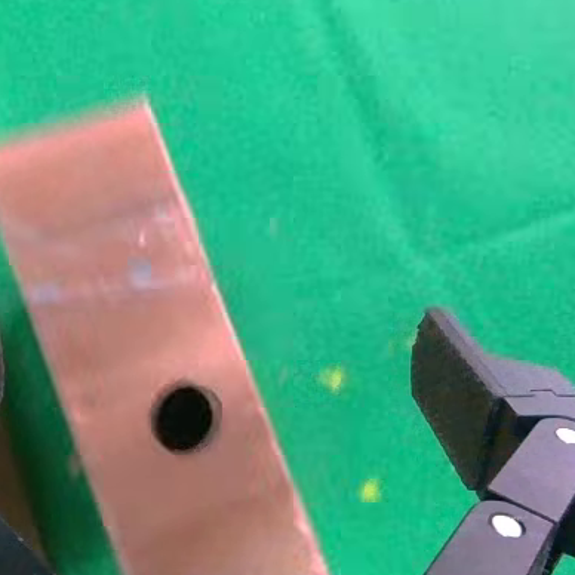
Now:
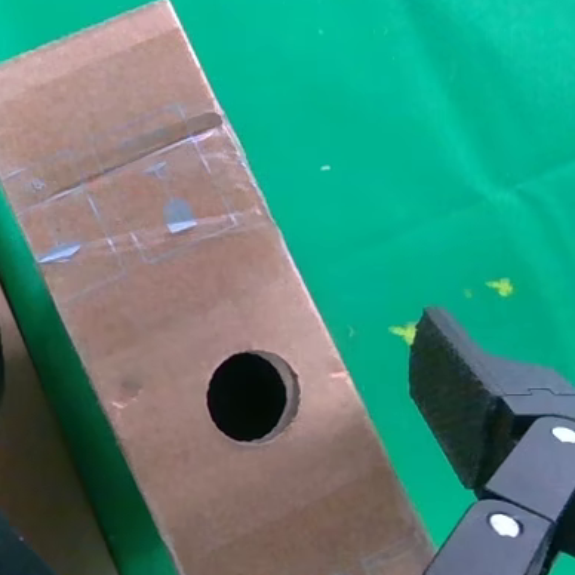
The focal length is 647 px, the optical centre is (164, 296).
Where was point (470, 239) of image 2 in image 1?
[394, 303]
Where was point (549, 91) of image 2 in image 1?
[468, 181]
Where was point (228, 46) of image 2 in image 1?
[197, 113]
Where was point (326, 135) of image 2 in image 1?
[276, 200]
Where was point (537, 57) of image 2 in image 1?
[460, 151]
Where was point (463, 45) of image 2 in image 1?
[399, 134]
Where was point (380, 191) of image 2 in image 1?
[319, 254]
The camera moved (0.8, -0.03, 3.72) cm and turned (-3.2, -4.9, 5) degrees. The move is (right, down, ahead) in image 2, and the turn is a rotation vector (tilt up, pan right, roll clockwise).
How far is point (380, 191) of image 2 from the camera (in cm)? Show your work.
Match in image 1: (319, 254)
Lens distortion: small
Corrected for the turn = (319, 254) rotated by (3.2, 4.9, -5) degrees = (374, 200)
Parallax in y = 200 − 191 = 9 px, too small to triangulate
Depth ≈ 38.7 cm
